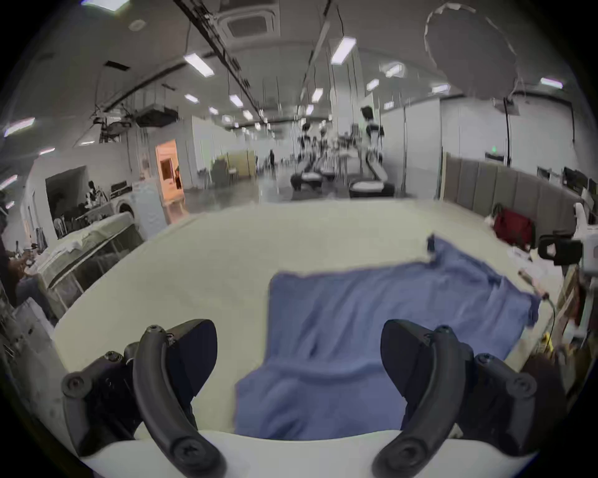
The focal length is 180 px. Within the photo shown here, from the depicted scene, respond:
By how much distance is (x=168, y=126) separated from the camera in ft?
15.503

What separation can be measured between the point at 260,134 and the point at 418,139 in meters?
6.363

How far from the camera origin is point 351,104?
456.4 centimetres

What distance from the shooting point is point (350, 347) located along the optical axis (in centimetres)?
23.8

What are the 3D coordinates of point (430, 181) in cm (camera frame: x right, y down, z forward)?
(216.2, -95.2, 229.0)

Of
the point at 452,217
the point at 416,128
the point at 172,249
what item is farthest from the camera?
the point at 416,128

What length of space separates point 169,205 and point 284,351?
5.866m

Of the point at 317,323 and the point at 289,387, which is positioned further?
the point at 317,323

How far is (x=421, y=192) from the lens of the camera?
2.595 meters

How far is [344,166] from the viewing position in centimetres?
396.8

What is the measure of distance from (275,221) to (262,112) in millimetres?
8087

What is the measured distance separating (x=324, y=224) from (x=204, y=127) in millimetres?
7868

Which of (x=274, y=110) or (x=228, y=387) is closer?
(x=228, y=387)

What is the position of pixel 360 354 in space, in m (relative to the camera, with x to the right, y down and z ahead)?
(0.094, 0.177, 0.225)

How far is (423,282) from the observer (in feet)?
1.152

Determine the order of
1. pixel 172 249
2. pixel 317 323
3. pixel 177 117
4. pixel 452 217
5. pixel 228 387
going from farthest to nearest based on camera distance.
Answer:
pixel 177 117, pixel 452 217, pixel 172 249, pixel 317 323, pixel 228 387

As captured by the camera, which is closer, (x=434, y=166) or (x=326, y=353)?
(x=326, y=353)

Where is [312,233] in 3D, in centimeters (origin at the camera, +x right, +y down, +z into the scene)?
(4.9, -2.2, 65.2)

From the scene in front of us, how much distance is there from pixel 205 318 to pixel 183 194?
726.3 centimetres

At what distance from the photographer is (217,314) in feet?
1.049

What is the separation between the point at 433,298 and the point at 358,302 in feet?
0.586

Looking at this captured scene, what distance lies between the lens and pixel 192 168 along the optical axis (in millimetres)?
5620

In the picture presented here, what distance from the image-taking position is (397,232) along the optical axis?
0.618 metres
